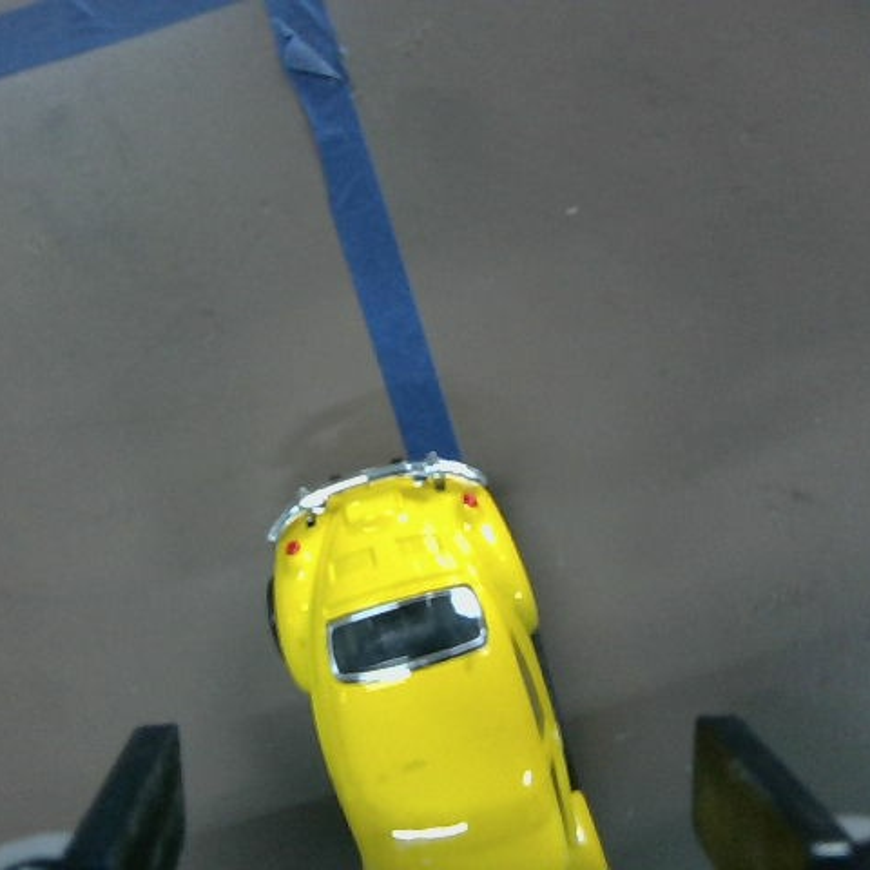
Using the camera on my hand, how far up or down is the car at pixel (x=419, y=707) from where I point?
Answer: Up: 0.6 in.
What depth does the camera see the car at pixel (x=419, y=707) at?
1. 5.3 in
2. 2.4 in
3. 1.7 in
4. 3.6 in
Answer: 1.
